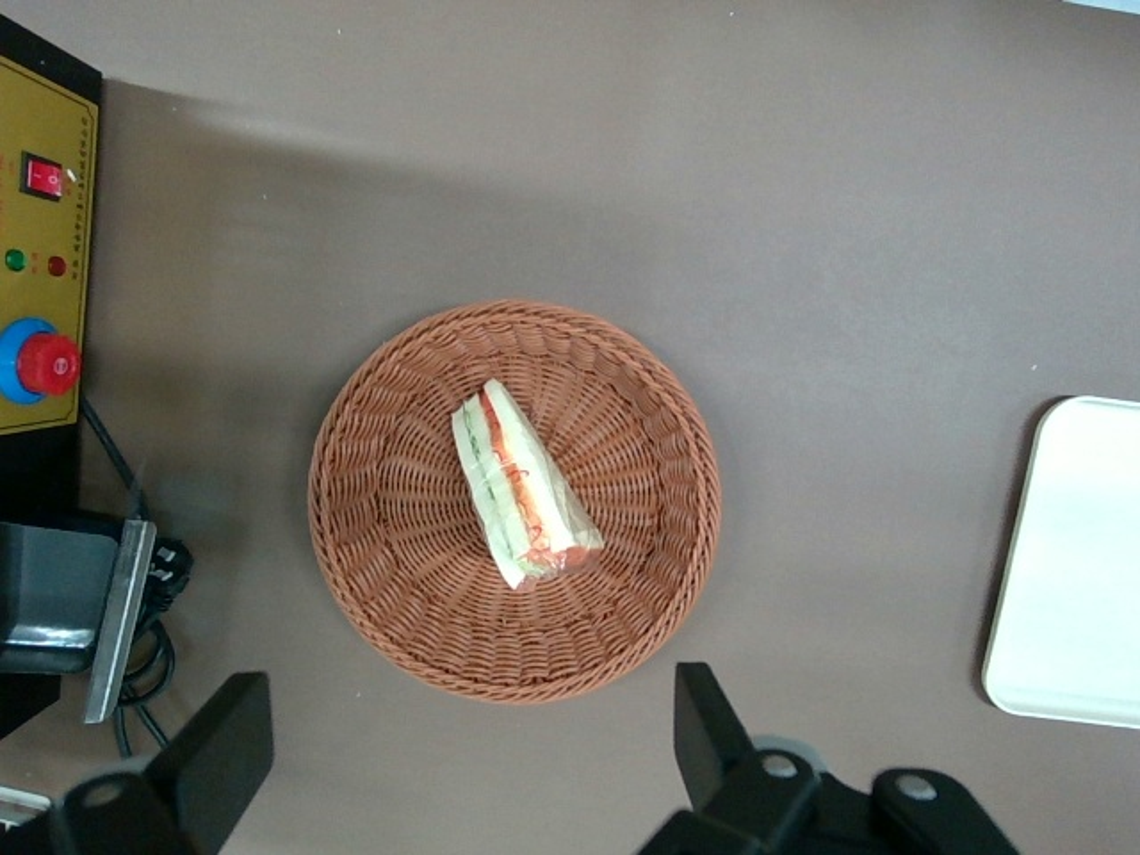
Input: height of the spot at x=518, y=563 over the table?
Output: It's 12.8 centimetres up.
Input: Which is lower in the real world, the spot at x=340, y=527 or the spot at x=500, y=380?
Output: The spot at x=500, y=380 is lower.
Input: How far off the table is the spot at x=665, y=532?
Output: It's 2.1 centimetres up.
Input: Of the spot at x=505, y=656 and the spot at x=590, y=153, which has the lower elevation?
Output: The spot at x=590, y=153 is lower.
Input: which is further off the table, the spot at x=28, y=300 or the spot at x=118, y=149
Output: The spot at x=28, y=300 is higher.
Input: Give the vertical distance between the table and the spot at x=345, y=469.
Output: Its height is 3.9 centimetres.
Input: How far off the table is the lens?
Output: It's 53.7 centimetres up.
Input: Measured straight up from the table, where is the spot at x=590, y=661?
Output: It's 4.5 centimetres up.
